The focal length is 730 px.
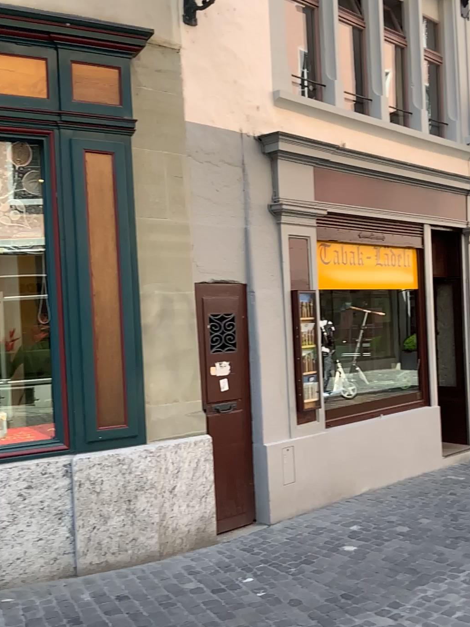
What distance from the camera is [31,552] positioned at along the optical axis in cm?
460

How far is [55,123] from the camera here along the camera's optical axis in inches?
188

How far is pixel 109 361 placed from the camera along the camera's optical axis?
16.1 feet

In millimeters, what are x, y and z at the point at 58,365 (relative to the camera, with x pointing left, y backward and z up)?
(1141, -4756, -335)

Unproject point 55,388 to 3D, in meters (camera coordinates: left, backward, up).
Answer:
(1.17, -4.78, -0.49)

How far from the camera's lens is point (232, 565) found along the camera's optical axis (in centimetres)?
468

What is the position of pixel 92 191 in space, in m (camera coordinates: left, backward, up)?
(0.95, -4.91, 0.81)

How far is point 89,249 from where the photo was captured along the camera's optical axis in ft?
15.9

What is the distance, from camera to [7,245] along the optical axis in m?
4.79

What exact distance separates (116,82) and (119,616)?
3.42 meters

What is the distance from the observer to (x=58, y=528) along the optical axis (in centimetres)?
468

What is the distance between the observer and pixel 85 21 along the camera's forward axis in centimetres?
490

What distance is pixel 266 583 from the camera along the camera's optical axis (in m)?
4.36
